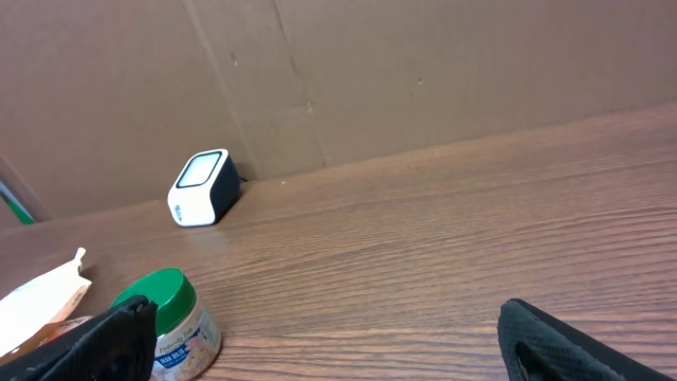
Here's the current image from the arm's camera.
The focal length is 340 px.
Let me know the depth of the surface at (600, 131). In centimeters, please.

Around 49.1 centimeters.

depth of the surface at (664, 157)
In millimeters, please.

It's about 400 millimeters away.

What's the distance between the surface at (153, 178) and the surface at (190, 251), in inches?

~12.8 inches

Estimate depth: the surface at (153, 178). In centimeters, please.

I'd say 75.5 centimeters.

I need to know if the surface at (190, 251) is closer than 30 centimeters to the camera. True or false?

False.

